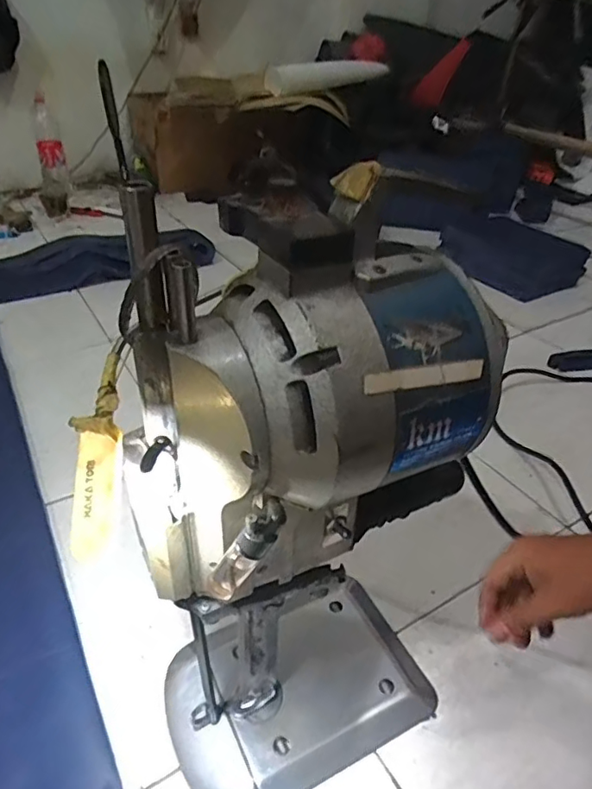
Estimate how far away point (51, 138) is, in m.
1.604
